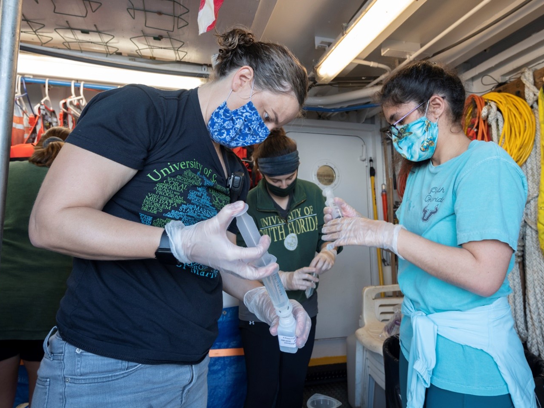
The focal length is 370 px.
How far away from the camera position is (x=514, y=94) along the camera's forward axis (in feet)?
7.85

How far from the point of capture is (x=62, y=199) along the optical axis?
0.74 m

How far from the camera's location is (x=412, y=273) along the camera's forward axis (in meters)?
1.26

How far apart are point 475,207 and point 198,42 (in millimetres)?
2361

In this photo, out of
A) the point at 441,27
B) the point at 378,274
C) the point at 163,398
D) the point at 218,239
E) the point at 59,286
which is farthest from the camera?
the point at 378,274

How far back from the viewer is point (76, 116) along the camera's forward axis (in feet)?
9.21

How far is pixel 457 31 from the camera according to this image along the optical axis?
2.62 m

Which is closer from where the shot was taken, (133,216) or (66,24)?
(133,216)

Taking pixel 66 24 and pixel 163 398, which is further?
pixel 66 24

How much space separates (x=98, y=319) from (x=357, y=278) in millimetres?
3227

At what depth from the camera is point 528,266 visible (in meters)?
2.15

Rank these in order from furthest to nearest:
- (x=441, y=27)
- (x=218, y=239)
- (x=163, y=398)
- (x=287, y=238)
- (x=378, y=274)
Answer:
(x=378, y=274) → (x=441, y=27) → (x=287, y=238) → (x=163, y=398) → (x=218, y=239)

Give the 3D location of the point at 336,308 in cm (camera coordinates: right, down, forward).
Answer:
(64, 104, 367)

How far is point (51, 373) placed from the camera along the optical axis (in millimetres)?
853

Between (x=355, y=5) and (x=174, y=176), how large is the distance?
202cm

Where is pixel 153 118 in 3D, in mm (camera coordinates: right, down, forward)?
(-287, -206, 901)

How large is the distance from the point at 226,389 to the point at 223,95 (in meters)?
1.98

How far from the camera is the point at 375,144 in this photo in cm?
396

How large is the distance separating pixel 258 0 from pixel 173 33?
0.76 meters

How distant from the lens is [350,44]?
219cm

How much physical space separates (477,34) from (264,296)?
87.1 inches

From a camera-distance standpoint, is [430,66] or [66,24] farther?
[66,24]

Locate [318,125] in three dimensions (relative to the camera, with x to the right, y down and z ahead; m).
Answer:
(0.47, -0.79, 3.73)
